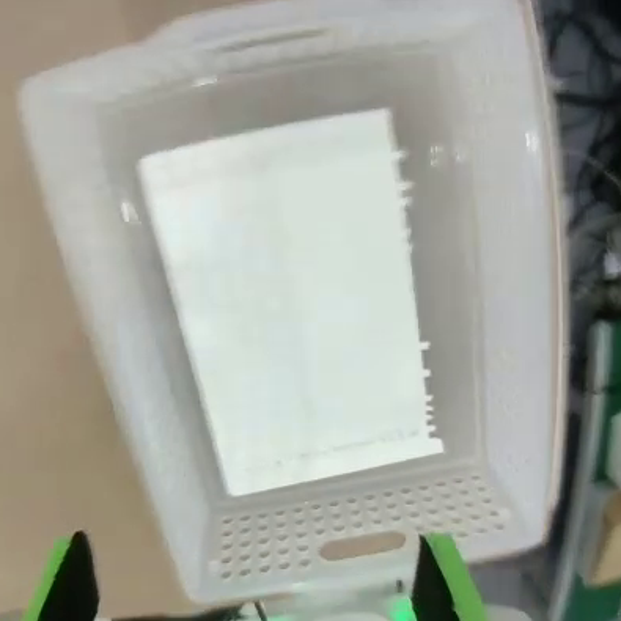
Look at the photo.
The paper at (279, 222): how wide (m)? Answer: 0.134
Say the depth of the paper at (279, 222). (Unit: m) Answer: 0.297
